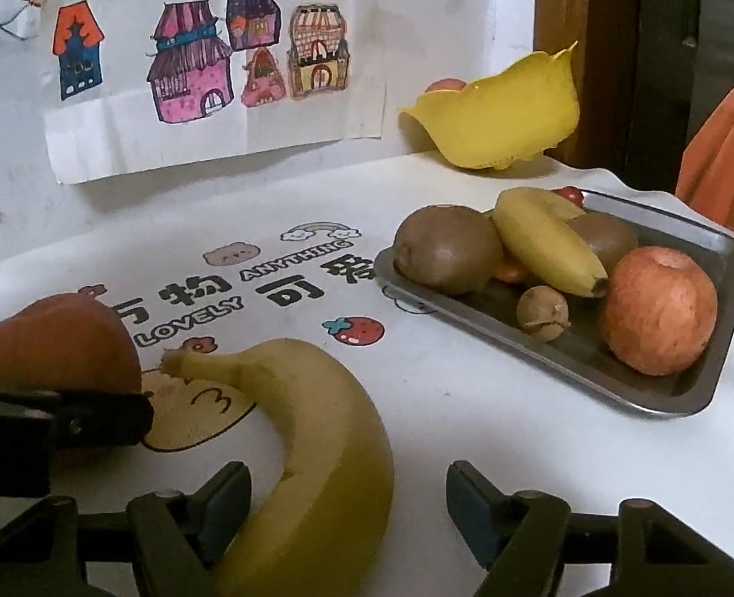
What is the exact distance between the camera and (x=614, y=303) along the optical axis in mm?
222

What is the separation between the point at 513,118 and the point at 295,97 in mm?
217

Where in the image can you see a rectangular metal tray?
[723,321]

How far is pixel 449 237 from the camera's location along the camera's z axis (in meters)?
0.266

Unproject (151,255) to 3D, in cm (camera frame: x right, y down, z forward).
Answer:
(-15.3, -3.3, 33.4)

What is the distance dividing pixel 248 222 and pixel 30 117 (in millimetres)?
206

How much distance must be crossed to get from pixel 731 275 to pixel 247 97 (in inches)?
17.61

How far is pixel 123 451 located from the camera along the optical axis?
0.175 m

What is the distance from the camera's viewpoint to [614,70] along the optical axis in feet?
2.114

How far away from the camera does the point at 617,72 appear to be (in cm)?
65.6

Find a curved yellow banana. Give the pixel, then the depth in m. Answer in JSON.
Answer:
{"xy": [330, 461], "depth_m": 0.120}

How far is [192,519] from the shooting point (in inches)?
3.54

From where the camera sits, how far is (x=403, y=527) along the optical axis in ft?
0.498

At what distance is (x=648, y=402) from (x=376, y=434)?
132 millimetres

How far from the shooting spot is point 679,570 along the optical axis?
56mm

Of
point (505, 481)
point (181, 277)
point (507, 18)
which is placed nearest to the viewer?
point (505, 481)

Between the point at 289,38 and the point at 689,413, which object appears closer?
the point at 689,413

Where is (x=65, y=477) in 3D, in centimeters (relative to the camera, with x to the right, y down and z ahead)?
(-11.8, 6.7, 16.0)

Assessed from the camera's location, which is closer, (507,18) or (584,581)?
(584,581)
